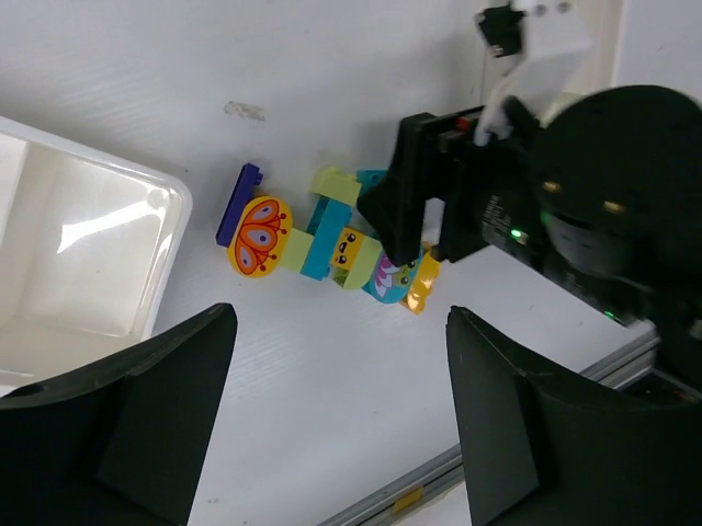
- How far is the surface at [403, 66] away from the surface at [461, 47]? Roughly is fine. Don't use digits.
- six centimetres
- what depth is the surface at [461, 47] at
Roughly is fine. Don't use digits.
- thirty-eight centimetres
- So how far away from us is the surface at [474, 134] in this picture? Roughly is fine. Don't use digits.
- twenty-four centimetres
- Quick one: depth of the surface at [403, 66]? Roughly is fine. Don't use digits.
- thirty-six centimetres
